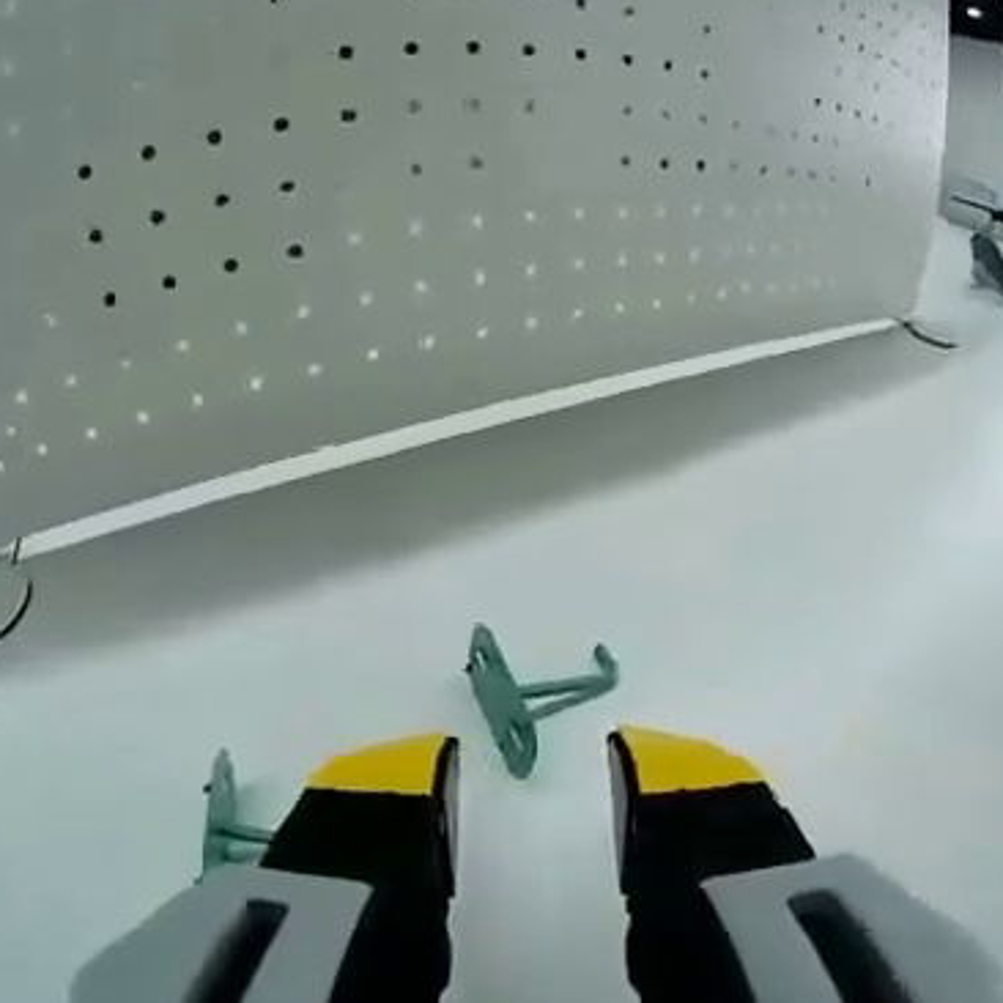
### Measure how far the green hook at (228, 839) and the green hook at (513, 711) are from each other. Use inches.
3.3 inches.

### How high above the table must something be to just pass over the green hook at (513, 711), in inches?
0.7 inches.

